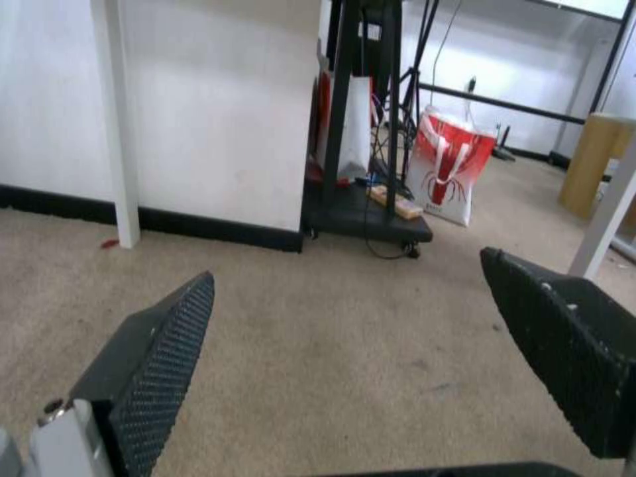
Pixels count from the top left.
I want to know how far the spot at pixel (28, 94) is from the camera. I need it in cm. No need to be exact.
About 74 centimeters.
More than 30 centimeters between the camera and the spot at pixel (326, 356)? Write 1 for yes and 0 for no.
1
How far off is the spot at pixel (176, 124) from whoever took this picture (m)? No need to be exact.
About 0.78 meters.
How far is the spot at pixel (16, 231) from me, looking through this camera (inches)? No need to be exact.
About 30 inches.
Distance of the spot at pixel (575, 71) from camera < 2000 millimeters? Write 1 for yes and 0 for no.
0
